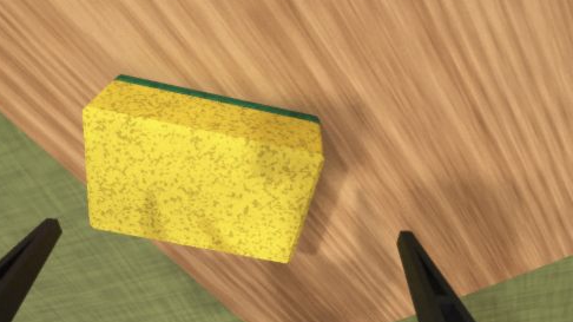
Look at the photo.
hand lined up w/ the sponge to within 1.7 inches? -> Yes.
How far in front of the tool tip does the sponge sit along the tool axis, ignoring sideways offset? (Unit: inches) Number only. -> 2.1
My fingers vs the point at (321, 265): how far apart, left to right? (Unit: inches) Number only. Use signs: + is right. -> 1.4
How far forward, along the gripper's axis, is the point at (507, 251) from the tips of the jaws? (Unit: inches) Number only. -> 3.4
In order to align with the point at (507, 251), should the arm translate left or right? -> right
